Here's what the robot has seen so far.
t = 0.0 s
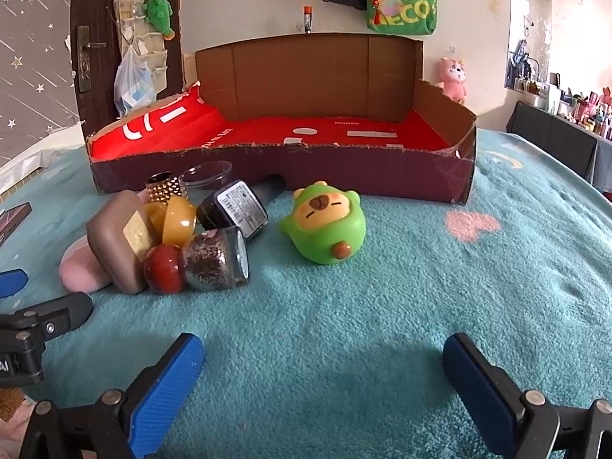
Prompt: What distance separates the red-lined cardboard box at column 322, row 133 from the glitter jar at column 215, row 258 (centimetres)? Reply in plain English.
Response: They're about 28.5 cm apart.

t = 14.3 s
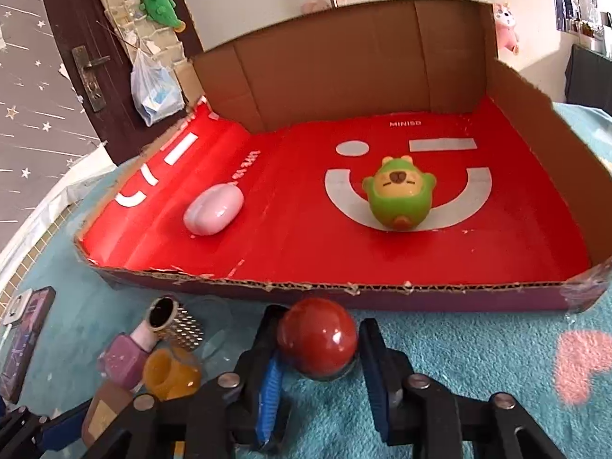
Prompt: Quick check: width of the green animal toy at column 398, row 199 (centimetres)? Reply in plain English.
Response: 4.1 cm

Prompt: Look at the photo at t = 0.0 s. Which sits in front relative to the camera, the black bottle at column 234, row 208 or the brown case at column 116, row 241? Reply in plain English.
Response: The brown case is the nearer one.

